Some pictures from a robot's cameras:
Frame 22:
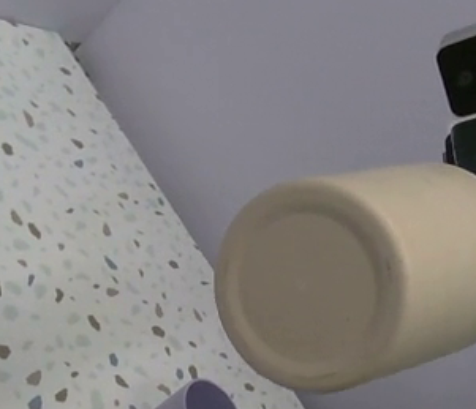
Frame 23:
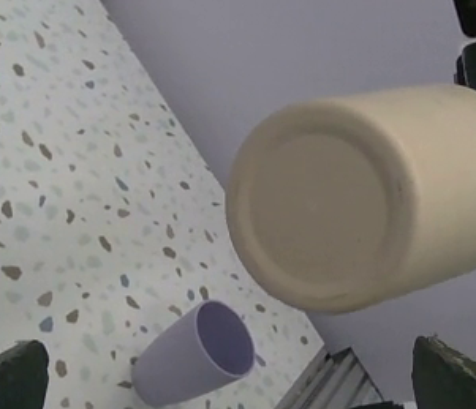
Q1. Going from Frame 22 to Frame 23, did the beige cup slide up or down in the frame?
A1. up

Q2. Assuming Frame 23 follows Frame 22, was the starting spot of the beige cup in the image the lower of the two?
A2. yes

